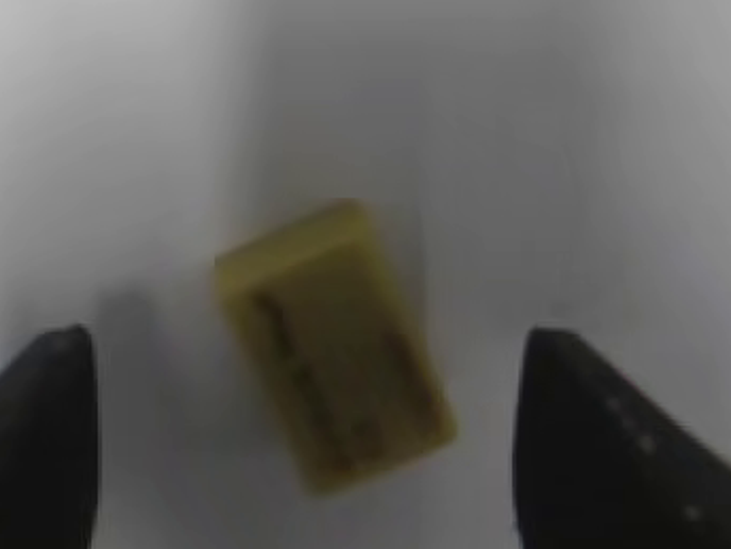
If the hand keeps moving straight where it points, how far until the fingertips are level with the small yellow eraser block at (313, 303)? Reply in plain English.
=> 0.012 m more.
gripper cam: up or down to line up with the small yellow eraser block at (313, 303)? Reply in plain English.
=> It's up.
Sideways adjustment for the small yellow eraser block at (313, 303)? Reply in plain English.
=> Roughly 0.001 m right for the small yellow eraser block at (313, 303).
